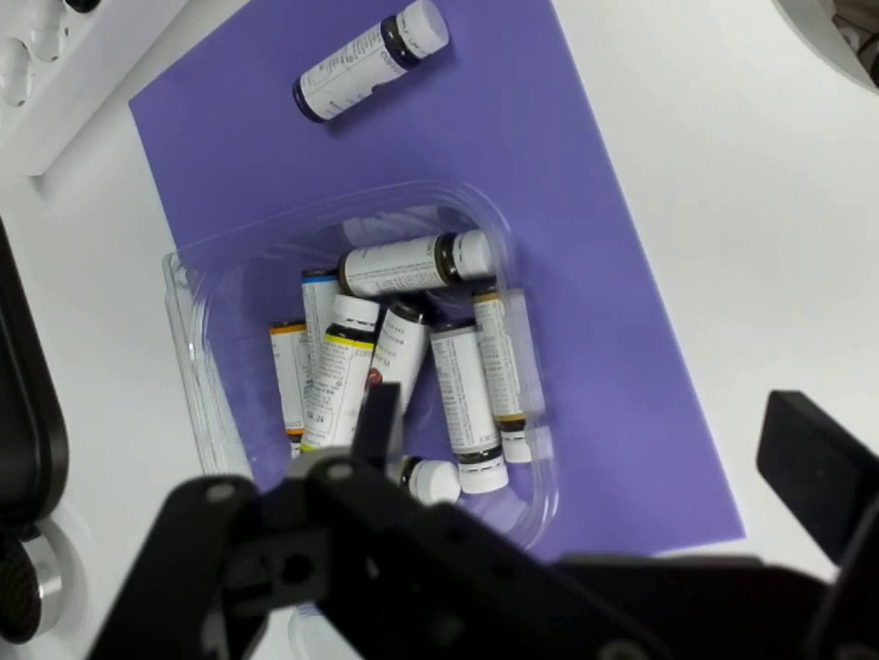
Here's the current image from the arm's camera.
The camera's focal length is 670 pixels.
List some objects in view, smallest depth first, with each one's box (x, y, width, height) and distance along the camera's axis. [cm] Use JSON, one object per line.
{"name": "small white-capped bottle", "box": [472, 285, 60, 178], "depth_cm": 29.1}
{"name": "small white-capped bottle", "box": [338, 230, 156, 68], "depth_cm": 29.9}
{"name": "small white-capped bottle", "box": [431, 319, 78, 175], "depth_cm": 30.0}
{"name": "purple sheet", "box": [132, 0, 611, 559], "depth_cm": 30.1}
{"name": "small white-capped bottle", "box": [293, 0, 156, 123], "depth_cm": 30.1}
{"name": "small white-capped bottle", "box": [301, 295, 78, 156], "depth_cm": 31.4}
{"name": "small white-capped bottle", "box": [368, 297, 65, 117], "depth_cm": 31.5}
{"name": "small white-capped bottle", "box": [269, 319, 40, 137], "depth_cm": 34.7}
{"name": "clear plastic container", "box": [164, 182, 394, 365], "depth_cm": 39.5}

